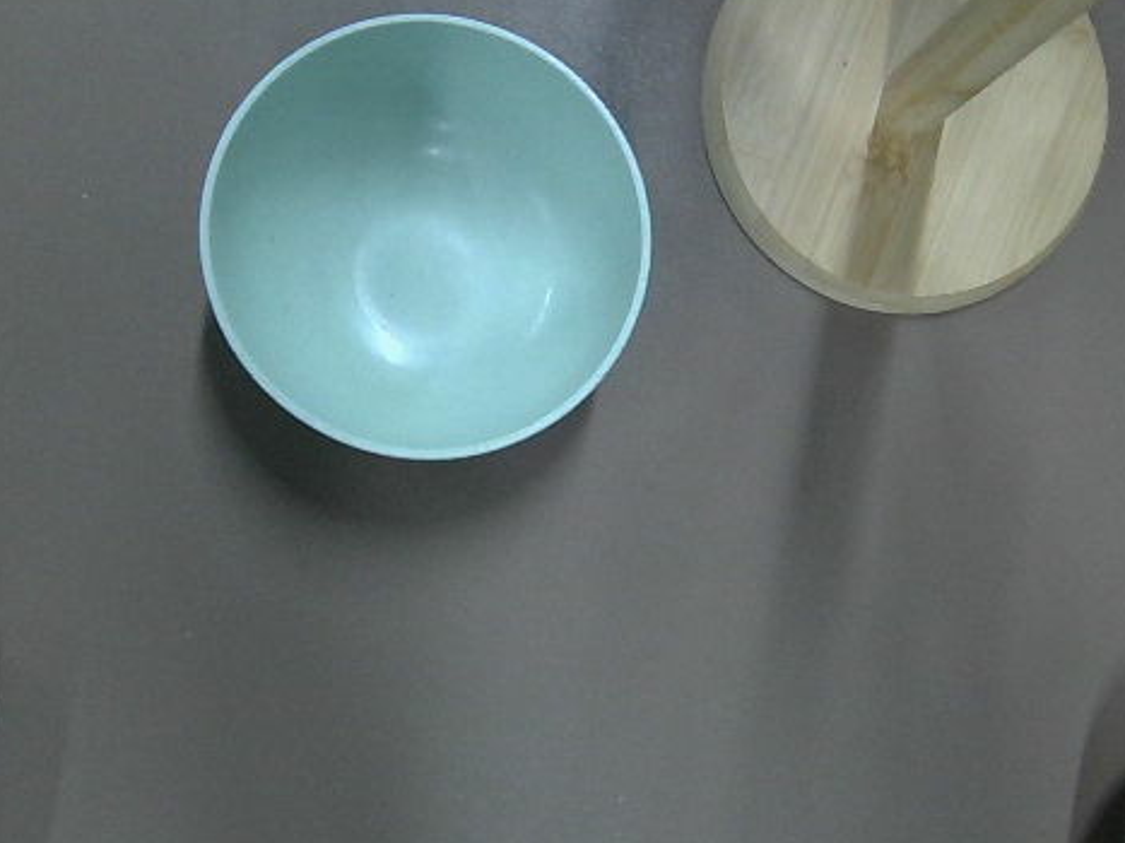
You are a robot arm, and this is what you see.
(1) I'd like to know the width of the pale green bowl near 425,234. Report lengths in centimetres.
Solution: 13.4 cm
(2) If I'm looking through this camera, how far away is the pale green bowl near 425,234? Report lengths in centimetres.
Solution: 37.9 cm
